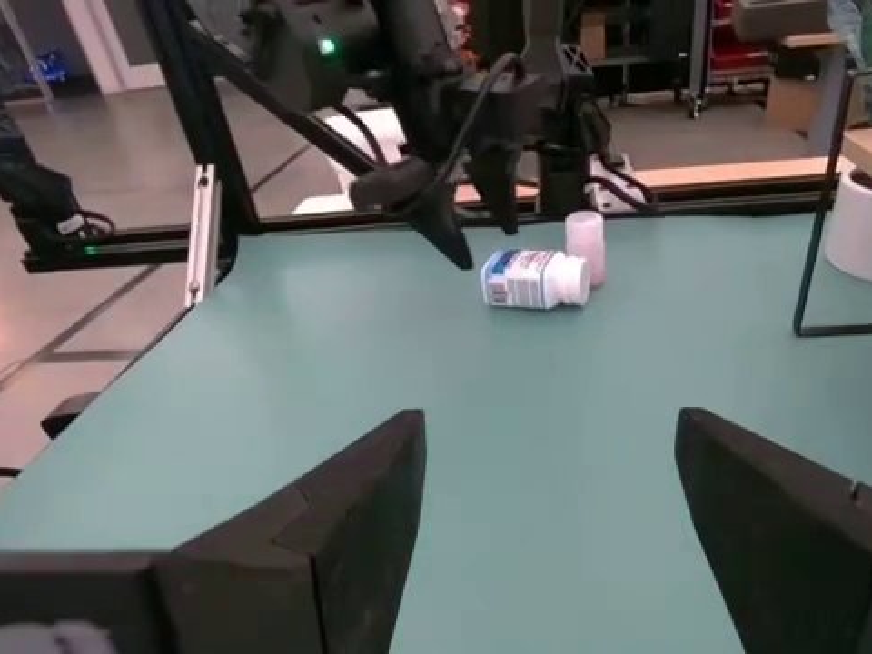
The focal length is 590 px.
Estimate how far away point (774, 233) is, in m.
0.56
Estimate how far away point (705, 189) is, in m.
0.64
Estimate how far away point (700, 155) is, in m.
3.15
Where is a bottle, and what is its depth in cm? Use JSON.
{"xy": [533, 278], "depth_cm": 47.3}
